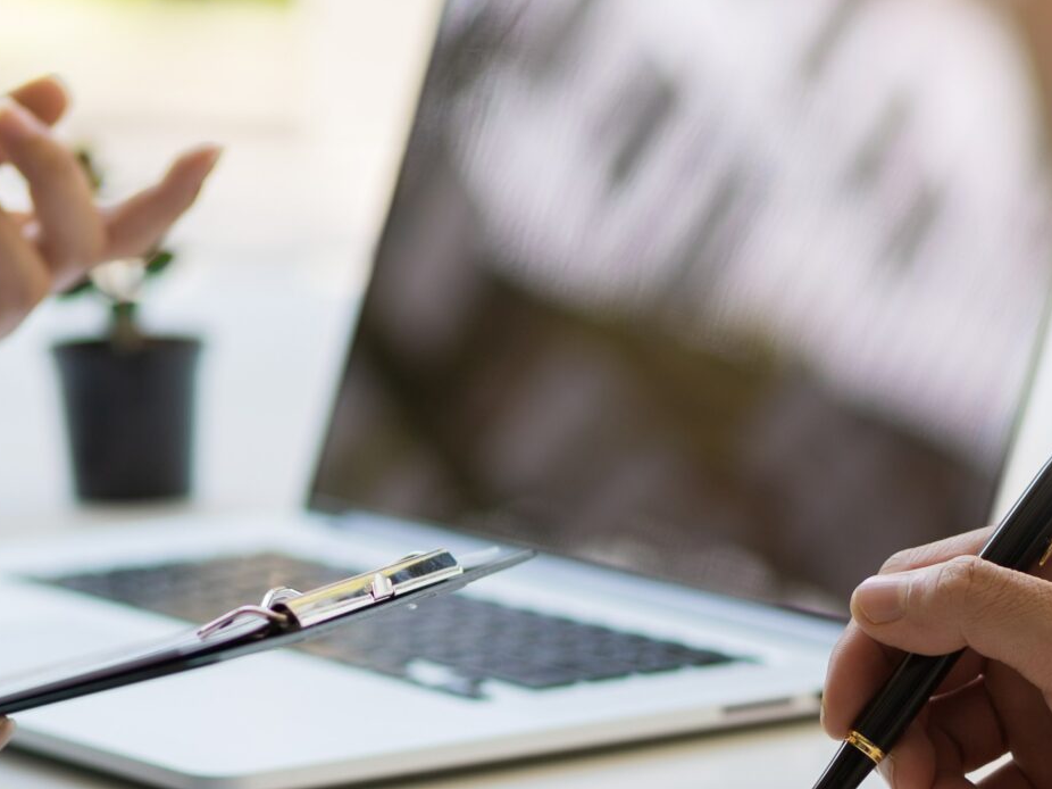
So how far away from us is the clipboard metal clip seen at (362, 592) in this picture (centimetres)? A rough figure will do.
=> 100 cm.
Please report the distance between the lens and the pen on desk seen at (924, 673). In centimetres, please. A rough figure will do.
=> 105 cm.
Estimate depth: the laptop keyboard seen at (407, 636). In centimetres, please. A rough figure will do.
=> 133 cm.
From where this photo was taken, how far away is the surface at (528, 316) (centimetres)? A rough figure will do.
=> 144 cm.
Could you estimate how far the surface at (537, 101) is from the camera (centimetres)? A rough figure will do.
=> 144 cm.
